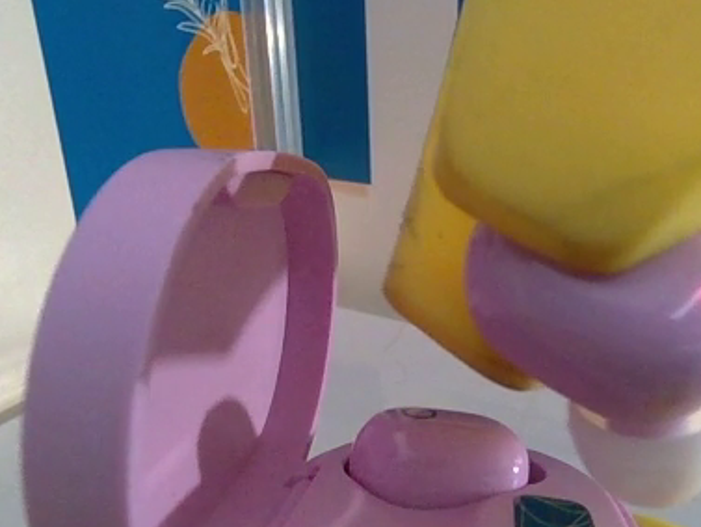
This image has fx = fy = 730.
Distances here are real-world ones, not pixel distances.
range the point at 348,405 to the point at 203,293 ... 23.2 inches
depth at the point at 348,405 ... 25.4 inches
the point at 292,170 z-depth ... 3.0 inches
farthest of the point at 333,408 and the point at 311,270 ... the point at 333,408
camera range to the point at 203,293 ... 2.8 inches
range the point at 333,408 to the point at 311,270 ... 22.4 inches
